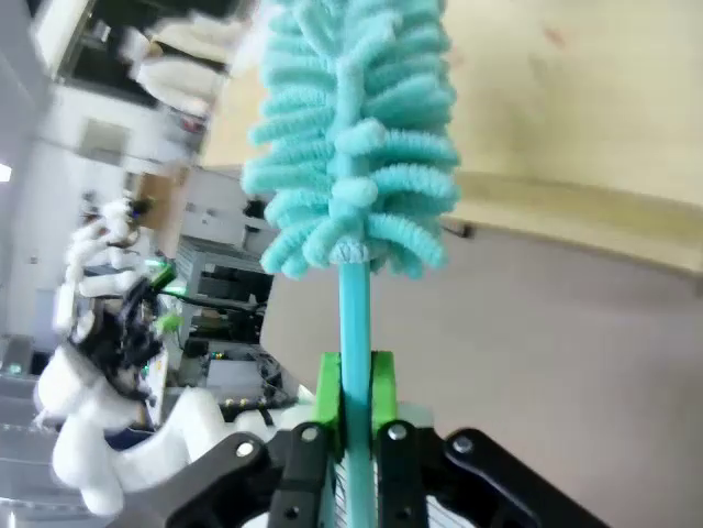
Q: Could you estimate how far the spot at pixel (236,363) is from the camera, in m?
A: 2.596 m
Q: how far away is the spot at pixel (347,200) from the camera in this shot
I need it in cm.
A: 10.8 cm
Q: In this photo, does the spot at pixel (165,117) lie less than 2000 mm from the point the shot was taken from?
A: no
